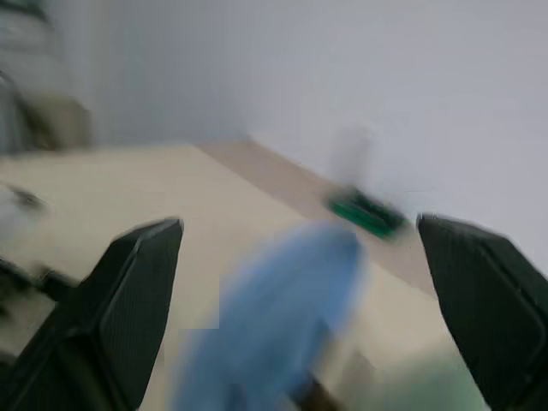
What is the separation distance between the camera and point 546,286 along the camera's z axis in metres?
0.06

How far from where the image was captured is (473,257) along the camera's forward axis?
0.07m

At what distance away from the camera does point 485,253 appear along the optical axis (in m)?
0.07

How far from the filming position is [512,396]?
63 mm

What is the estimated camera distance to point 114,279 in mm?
63

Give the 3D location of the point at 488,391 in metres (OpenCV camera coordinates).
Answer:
(0.046, 0.039, 0.070)

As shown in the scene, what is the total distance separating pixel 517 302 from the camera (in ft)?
0.20

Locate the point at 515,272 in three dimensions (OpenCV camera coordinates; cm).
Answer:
(4.7, 1.3, 6.4)

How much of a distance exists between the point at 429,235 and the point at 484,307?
2.8 cm

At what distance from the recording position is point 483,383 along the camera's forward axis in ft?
0.23

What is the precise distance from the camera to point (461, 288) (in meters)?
0.08

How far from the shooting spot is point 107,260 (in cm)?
6.8

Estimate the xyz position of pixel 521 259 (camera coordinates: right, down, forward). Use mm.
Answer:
(51, 11, 68)

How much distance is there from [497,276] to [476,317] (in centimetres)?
1.2
